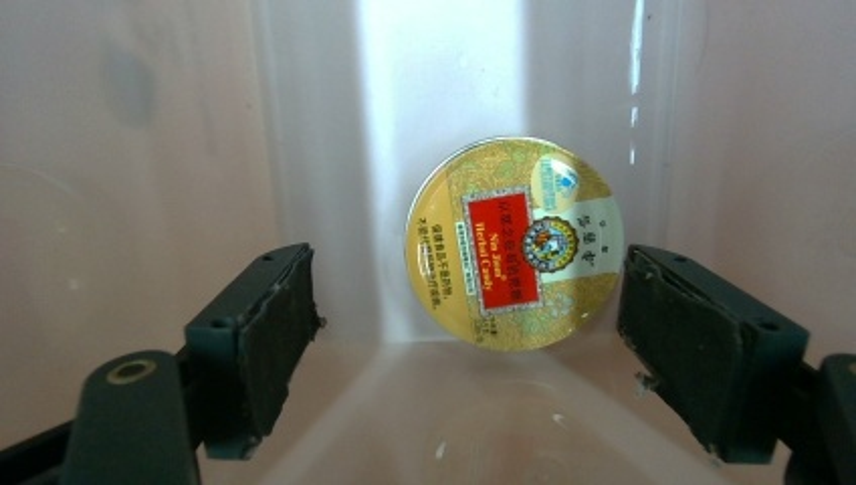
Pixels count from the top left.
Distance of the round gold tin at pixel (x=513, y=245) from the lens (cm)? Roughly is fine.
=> 14 centimetres
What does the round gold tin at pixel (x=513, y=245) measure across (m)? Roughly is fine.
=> 0.07 metres
